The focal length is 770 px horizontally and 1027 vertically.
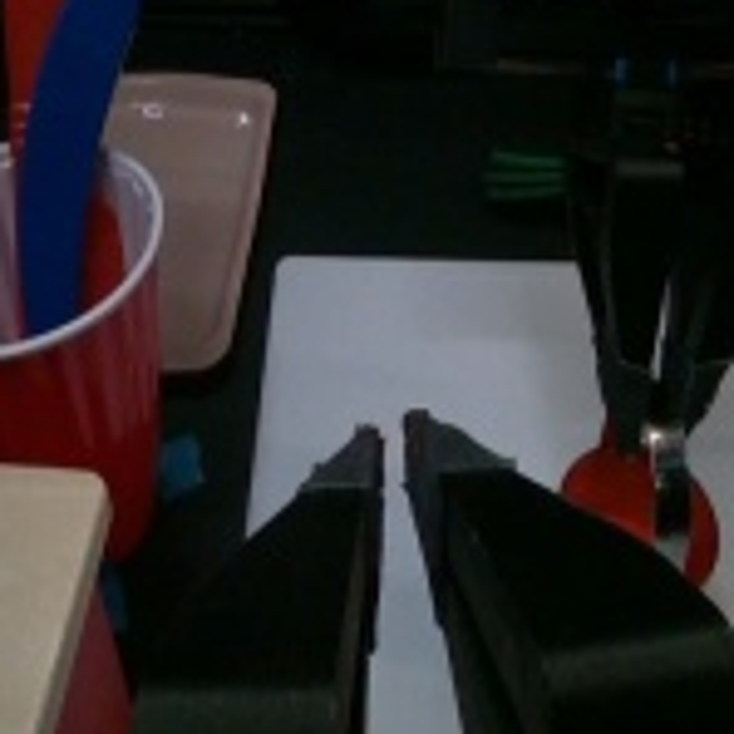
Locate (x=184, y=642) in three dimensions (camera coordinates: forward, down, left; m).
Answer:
(0.080, 0.021, 0.019)

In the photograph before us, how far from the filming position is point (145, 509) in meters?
0.310

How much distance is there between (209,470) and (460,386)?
0.120 m

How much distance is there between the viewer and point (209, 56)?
0.544 meters

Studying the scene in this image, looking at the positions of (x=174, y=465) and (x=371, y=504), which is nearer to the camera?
(x=371, y=504)

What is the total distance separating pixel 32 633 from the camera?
0.590ft

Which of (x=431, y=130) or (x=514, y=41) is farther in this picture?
(x=431, y=130)

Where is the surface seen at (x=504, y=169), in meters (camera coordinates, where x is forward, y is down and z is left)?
(0.444, -0.086, -0.080)

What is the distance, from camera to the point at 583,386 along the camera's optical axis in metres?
0.370

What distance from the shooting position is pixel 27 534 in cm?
19.4

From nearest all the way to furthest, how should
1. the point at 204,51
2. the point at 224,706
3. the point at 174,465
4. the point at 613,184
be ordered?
the point at 224,706
the point at 613,184
the point at 174,465
the point at 204,51

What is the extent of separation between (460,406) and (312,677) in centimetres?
29.0

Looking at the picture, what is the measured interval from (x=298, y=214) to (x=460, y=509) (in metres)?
0.351

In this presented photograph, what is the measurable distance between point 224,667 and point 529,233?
15.06 inches

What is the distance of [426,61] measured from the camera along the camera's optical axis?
1.783ft

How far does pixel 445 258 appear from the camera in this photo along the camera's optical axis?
0.422 meters

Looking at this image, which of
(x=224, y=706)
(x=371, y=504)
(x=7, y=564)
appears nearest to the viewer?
(x=224, y=706)

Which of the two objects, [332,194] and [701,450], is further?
[332,194]

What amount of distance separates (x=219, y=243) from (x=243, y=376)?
3.05 inches

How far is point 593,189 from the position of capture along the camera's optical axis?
232 mm

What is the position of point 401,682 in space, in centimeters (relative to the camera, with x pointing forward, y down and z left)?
(28.5, 8.6, -1.3)

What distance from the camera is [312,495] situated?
0.370 feet

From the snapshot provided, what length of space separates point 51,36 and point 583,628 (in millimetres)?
254
